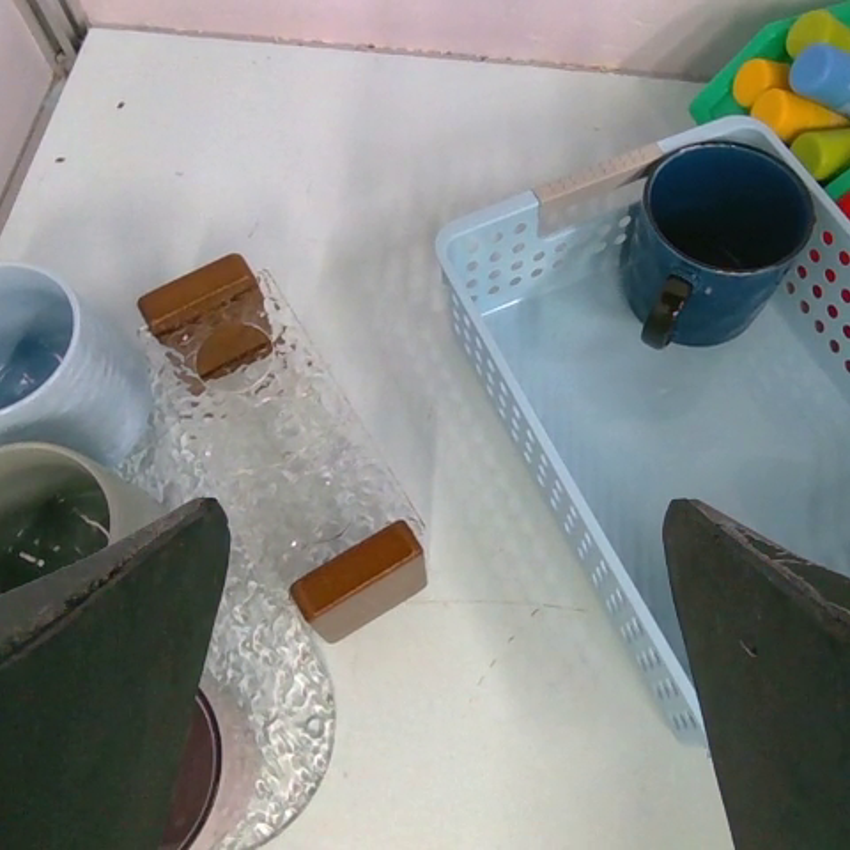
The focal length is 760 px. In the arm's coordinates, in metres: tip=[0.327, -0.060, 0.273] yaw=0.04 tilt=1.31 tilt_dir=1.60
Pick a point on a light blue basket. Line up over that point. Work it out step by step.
Light blue basket: at (829, 425)
Spot straight below the gripper: (447, 685)
Error right in the image: about 0.224 m
Error up in the image: about 0.141 m
Image right, in the arm's axes = (cos(yaw), sin(yaw)) = (cos(0.04), sin(0.04)) = (0.999, 0.040)
Image up, in the arm's axes = (-sin(yaw), cos(yaw)) = (-0.040, 0.999)
Move = error right * image right + error up * image up = 0.224 * (0.999, 0.040) + 0.141 * (-0.040, 0.999) = (0.218, 0.150) m
Goal = tip + move = (0.327, -0.060) + (0.218, 0.150) = (0.545, 0.090) m
Length of the move = sqrt(0.218^2 + 0.150^2) = 0.265 m
Lined up before moving (within 0.02 m)? 0.265 >= 0.02, so no
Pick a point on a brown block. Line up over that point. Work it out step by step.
Brown block: at (370, 576)
Spot straight below the gripper: (447, 685)
Error right in the image: about -0.033 m
Error up in the image: about 0.036 m
Image right, in the arm's axes = (cos(yaw), sin(yaw)) = (cos(0.04), sin(0.04)) = (0.999, 0.040)
Image up, in the arm's axes = (-sin(yaw), cos(yaw)) = (-0.040, 0.999)
Move = error right * image right + error up * image up = -0.033 * (0.999, 0.040) + 0.036 * (-0.040, 0.999) = (-0.034, 0.035) m
Goal = tip + move = (0.327, -0.060) + (-0.034, 0.035) = (0.293, -0.025) m
Length of the move = sqrt((-0.034)^2 + 0.035^2) = 0.049 m
Lined up before moving (within 0.02 m)? 0.049 >= 0.02, so no
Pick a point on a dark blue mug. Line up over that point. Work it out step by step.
Dark blue mug: at (725, 216)
Spot straight below the gripper: (447, 685)
Error right in the image: about 0.167 m
Error up in the image: about 0.259 m
Image right, in the arm's axes = (cos(yaw), sin(yaw)) = (cos(0.04), sin(0.04)) = (0.999, 0.040)
Image up, in the arm's axes = (-sin(yaw), cos(yaw)) = (-0.040, 0.999)
Move = error right * image right + error up * image up = 0.167 * (0.999, 0.040) + 0.259 * (-0.040, 0.999) = (0.156, 0.265) m
Goal = tip + move = (0.327, -0.060) + (0.156, 0.265) = (0.483, 0.205) m
Length of the move = sqrt(0.156^2 + 0.265^2) = 0.308 m
Lined up before moving (within 0.02 m)? 0.308 >= 0.02, so no
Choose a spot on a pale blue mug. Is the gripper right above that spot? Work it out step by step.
Pale blue mug: at (16, 370)
Spot straight below the gripper: (447, 685)
Error right in the image: about -0.249 m
Error up in the image: about 0.172 m
Image right, in the arm's axes = (cos(yaw), sin(yaw)) = (cos(0.04), sin(0.04)) = (0.999, 0.040)
Image up, in the arm's axes = (-sin(yaw), cos(yaw)) = (-0.040, 0.999)
Move = error right * image right + error up * image up = -0.249 * (0.999, 0.040) + 0.172 * (-0.040, 0.999) = (-0.256, 0.162) m
Goal = tip + move = (0.327, -0.060) + (-0.256, 0.162) = (0.071, 0.102) m
Length of the move = sqrt((-0.256)^2 + 0.162^2) = 0.303 m
Lined up (within 0.02 m)? 0.303 >= 0.02, so no
